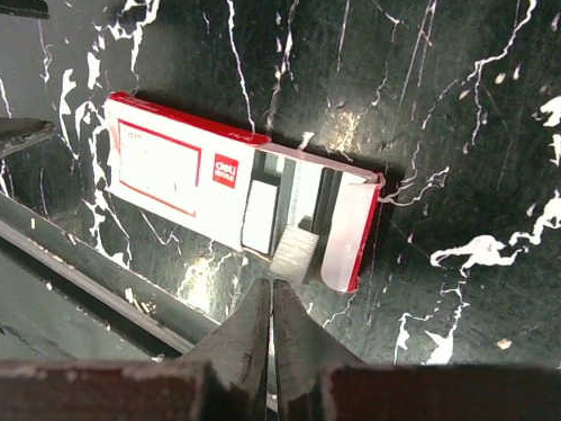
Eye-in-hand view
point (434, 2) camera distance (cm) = 11.3
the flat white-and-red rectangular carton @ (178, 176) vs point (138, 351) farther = point (138, 351)
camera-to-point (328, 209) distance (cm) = 13.6
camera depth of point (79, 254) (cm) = 26.1
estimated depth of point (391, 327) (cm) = 14.7
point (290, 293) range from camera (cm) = 12.8
